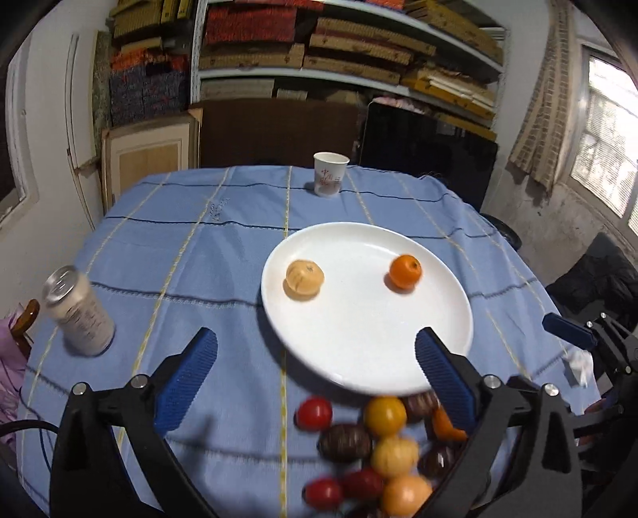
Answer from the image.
Question: How wide do my fingers need to spread to hold the paper cup located at (329, 164)?
Answer: 60 mm

Question: Identify whichever of the orange located at (404, 268) and the paper cup located at (329, 164) lies farther from the camera.
Answer: the paper cup

